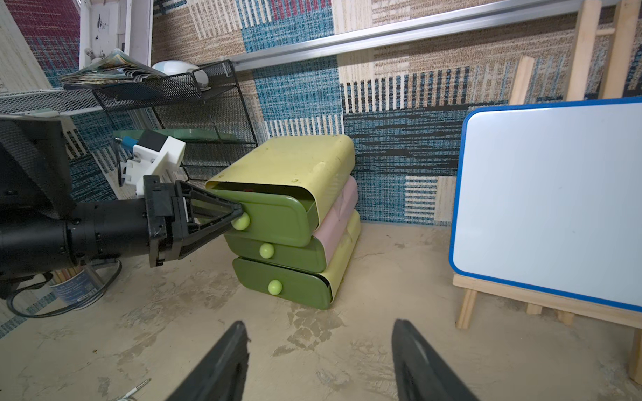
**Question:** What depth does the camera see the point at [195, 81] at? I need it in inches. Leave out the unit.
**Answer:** 18

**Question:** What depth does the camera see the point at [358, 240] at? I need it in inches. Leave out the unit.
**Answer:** 22

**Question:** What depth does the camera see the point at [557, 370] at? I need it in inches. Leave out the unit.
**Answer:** 12

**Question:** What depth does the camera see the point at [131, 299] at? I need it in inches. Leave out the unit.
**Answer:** 20

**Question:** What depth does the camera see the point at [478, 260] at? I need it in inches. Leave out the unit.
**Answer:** 13

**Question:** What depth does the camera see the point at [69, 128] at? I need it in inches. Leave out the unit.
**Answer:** 24

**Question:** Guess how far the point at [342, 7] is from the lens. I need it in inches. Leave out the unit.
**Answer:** 18

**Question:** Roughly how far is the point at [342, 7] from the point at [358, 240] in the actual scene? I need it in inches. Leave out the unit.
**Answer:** 18

